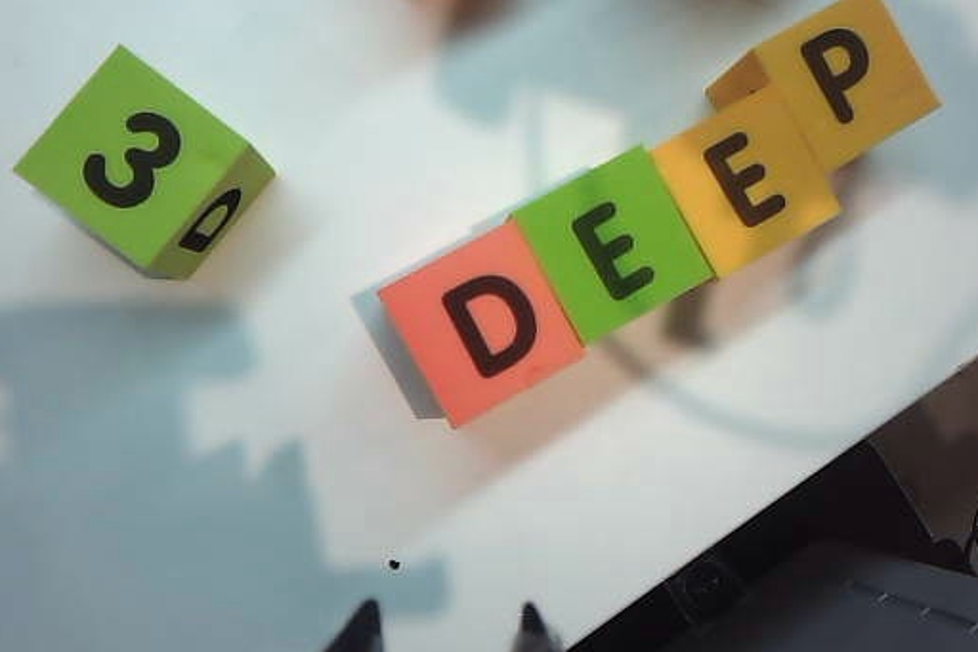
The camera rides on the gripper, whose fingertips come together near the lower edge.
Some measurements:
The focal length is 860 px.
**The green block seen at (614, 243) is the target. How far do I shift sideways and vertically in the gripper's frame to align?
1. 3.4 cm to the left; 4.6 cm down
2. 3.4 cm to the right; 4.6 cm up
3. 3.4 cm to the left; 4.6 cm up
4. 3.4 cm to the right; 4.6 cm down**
4

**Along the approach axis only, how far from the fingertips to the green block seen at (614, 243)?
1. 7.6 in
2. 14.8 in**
1

